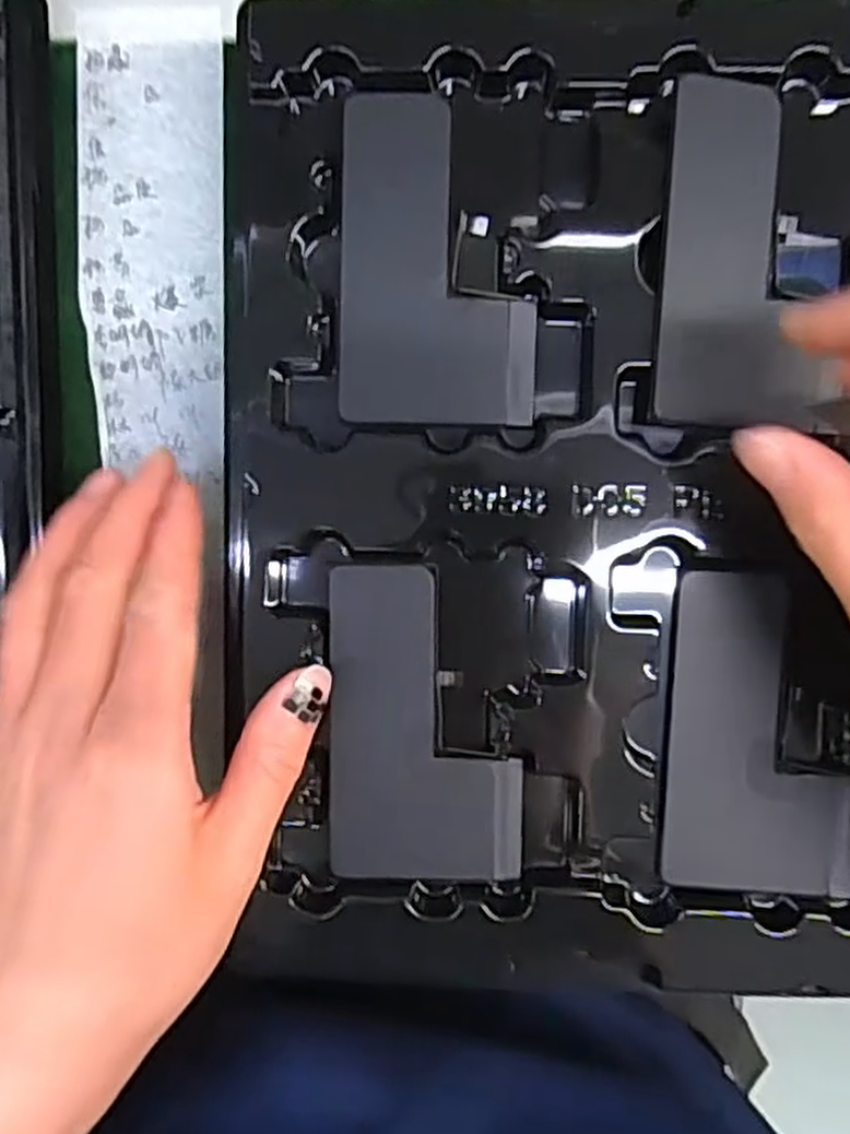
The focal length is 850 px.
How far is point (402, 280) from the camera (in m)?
0.250
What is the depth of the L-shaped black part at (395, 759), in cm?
25.8
